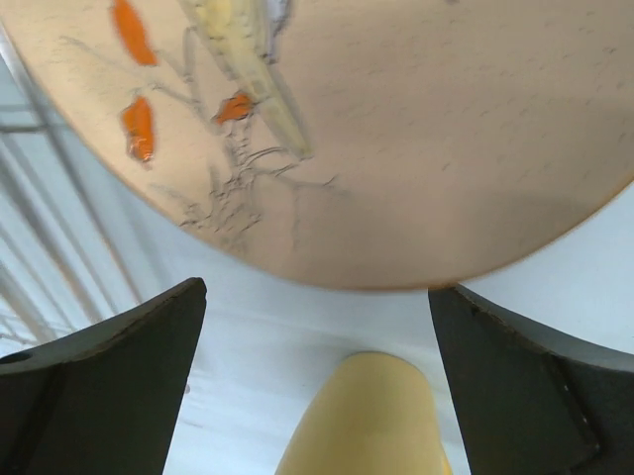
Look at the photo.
Measured from the camera, the mug at (366,416) is 177 millimeters away.
Of point (390,313) and point (120,369), the shallower in depth is point (120,369).
Along the camera's viewing axis, point (179,433) is 376 millimeters out.
For point (578,446) versus point (619,272), the deeper object is point (619,272).
Point (578,446) and the mug at (366,416) sit about 123 millimeters from each other.
The camera is separated from point (192,447) by 386 millimeters.
The depth at point (330,304) is 193 millimeters.
